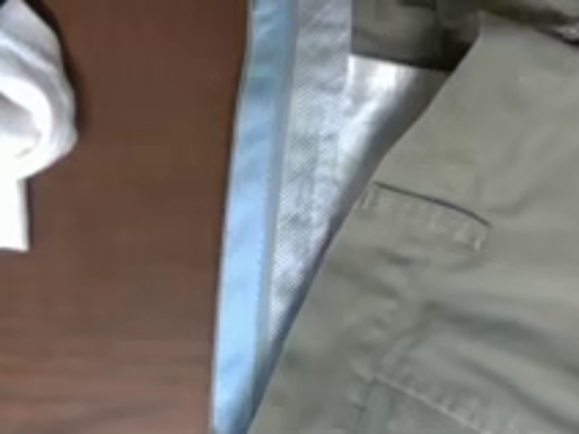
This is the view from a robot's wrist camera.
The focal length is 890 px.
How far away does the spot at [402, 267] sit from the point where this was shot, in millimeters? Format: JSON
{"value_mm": 349}
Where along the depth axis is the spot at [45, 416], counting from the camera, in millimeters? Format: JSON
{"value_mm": 340}
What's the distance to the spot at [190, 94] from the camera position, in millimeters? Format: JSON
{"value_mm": 353}
